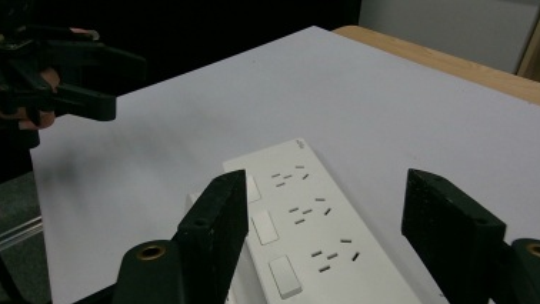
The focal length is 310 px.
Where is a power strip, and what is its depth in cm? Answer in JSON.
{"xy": [343, 300], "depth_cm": 18.9}
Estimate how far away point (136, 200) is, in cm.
30.2
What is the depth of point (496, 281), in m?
0.070
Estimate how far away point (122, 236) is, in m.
0.271
